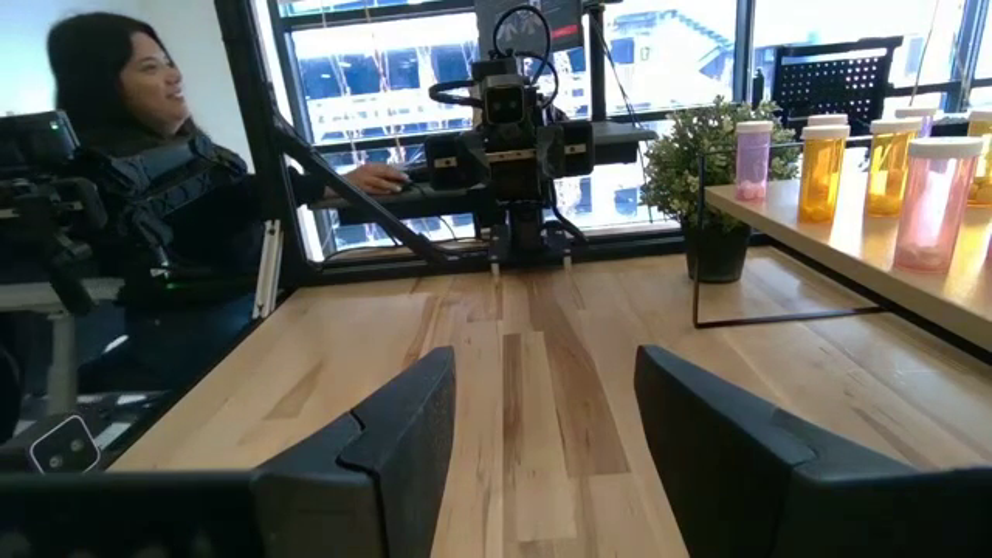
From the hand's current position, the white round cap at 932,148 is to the right.
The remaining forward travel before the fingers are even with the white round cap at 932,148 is 13 centimeters.
